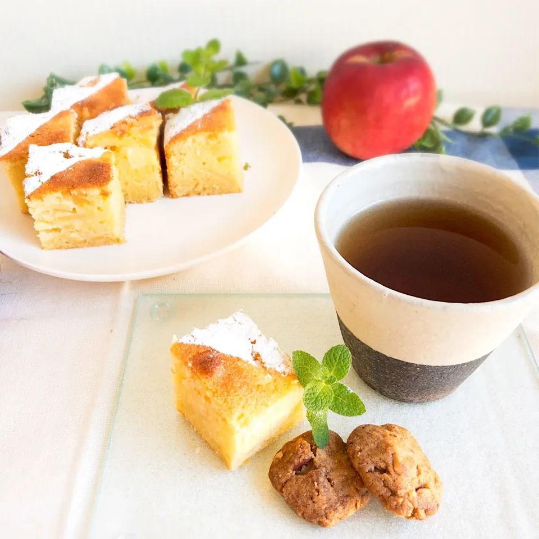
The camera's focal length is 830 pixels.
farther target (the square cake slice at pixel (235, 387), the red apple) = the red apple
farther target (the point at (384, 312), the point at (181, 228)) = the point at (181, 228)
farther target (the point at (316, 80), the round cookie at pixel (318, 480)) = the point at (316, 80)
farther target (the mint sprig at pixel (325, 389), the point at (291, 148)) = the point at (291, 148)
